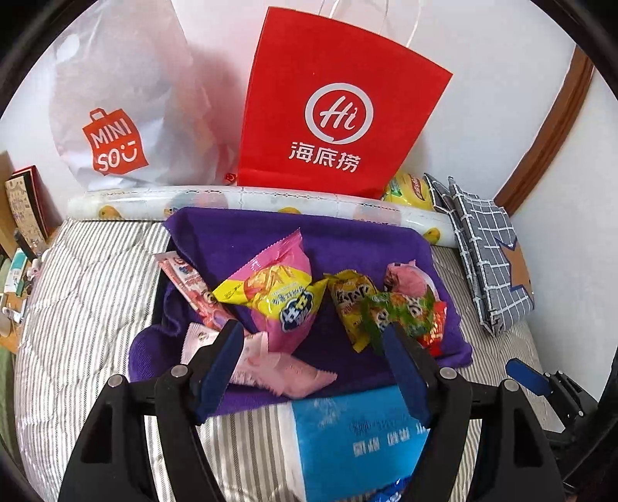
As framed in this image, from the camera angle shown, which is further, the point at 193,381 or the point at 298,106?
the point at 298,106

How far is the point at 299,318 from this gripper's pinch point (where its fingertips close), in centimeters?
7.1

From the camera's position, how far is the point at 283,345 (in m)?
0.20

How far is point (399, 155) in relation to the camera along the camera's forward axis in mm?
296

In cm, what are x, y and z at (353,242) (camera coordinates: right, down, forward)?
(5.4, -2.9, 32.4)

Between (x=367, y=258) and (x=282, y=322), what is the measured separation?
17.6cm

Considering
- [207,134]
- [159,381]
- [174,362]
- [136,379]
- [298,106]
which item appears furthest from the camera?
[207,134]

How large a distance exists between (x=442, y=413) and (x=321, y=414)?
0.11 m

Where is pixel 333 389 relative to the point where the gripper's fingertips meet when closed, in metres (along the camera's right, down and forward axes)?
(0.016, 0.065, 0.038)

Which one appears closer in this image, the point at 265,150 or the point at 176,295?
the point at 176,295

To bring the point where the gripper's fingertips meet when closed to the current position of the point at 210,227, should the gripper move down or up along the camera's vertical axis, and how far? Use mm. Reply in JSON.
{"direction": "up", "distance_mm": 77}

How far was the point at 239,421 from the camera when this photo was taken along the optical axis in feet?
0.55

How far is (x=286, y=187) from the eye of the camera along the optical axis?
1.080ft

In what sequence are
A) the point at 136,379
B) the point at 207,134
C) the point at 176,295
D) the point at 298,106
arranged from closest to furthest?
the point at 136,379, the point at 176,295, the point at 298,106, the point at 207,134

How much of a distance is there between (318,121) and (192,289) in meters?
0.24

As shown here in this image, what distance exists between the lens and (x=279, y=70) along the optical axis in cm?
19.4

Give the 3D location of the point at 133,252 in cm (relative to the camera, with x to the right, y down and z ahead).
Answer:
(-22.2, -1.3, 23.1)

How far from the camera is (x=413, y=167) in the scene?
1.465 ft

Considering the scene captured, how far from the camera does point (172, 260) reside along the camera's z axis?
19.9 centimetres

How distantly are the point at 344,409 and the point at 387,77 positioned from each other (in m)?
0.33

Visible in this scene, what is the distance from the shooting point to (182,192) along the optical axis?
245 millimetres

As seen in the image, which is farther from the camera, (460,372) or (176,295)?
(460,372)

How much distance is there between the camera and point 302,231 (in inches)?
11.79

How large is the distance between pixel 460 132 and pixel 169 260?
1.827 feet

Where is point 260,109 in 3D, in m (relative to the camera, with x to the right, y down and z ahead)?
(-0.064, -0.181, 0.232)

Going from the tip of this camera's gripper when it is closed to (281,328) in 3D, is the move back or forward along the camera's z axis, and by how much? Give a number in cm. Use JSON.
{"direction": "forward", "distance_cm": 5.5}

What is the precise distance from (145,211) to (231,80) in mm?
228
